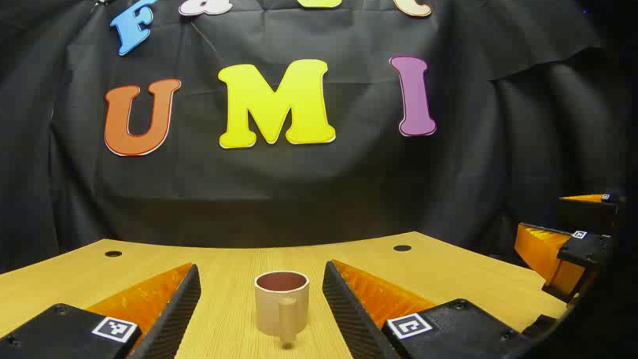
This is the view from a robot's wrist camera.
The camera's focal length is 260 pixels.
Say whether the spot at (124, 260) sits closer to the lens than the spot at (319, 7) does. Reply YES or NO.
YES

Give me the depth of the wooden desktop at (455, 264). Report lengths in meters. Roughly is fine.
0.50 m

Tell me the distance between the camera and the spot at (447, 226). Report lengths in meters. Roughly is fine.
0.77 m

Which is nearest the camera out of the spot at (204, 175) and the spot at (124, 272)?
the spot at (124, 272)

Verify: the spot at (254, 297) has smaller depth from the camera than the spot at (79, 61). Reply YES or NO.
YES

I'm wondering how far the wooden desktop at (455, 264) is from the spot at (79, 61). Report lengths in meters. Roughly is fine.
1.39 m

